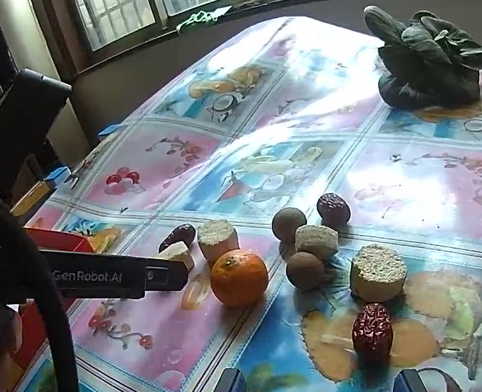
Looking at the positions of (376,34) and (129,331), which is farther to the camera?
(376,34)

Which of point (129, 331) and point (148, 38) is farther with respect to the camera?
point (148, 38)

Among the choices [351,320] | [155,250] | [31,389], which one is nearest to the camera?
[351,320]

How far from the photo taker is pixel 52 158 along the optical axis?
187.0cm

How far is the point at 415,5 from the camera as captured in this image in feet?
3.377

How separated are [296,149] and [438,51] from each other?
20.7cm

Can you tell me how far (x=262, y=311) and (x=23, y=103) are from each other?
0.549 ft

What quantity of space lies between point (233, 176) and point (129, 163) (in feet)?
0.512

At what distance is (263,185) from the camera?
1.068 ft

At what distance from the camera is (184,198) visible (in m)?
0.357

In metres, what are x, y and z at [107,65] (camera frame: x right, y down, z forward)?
(-0.707, -0.702, 1.809)

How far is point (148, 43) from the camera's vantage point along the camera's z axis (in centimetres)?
163.4

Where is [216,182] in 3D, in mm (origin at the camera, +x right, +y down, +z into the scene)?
(-24, -13, 362)

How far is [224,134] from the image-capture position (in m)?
0.445

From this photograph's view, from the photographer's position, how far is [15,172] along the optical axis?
14.5 cm

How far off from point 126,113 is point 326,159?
177.2 cm

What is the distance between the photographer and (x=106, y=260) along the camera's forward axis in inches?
6.16
